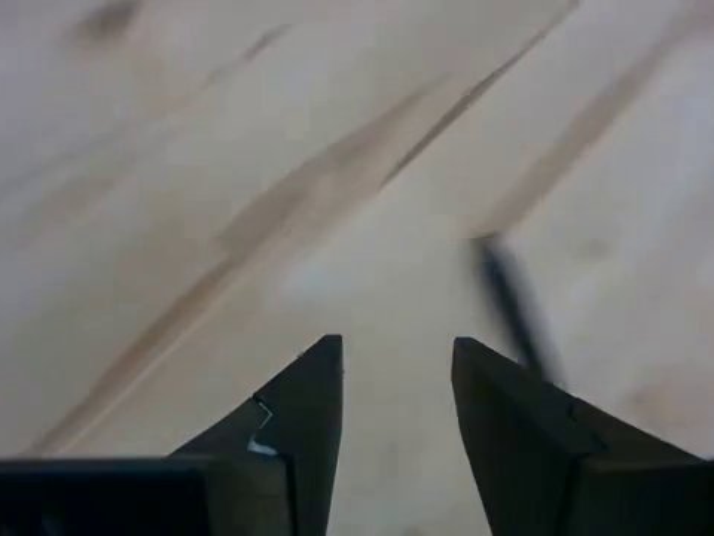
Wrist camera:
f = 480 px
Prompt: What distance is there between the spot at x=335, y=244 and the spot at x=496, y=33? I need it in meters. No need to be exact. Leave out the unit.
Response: 0.11

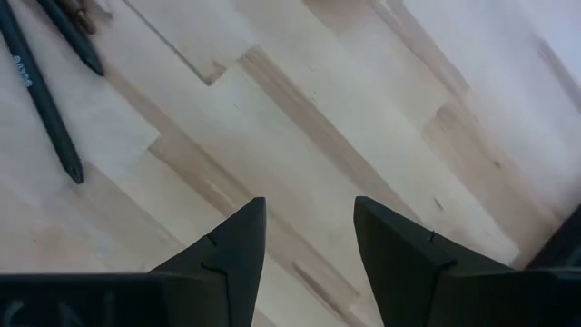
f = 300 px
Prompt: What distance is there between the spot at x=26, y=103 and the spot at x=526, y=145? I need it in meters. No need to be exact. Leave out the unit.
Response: 0.37

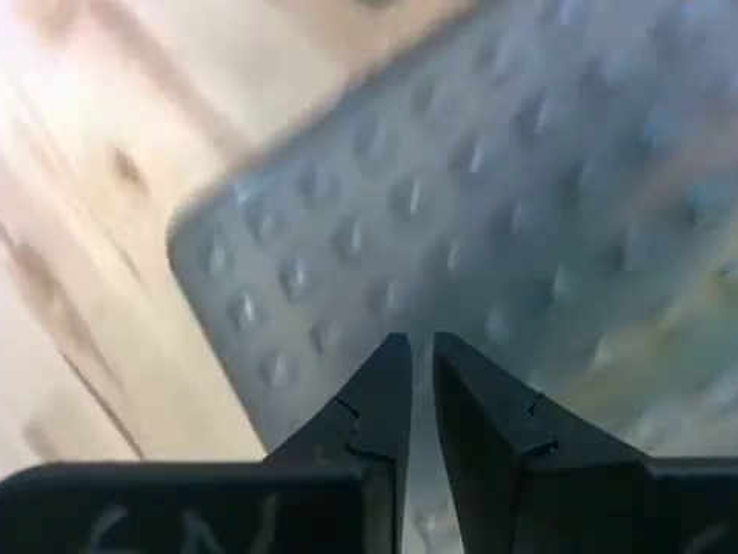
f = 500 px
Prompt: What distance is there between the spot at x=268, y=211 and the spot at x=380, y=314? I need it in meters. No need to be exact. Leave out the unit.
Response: 0.05

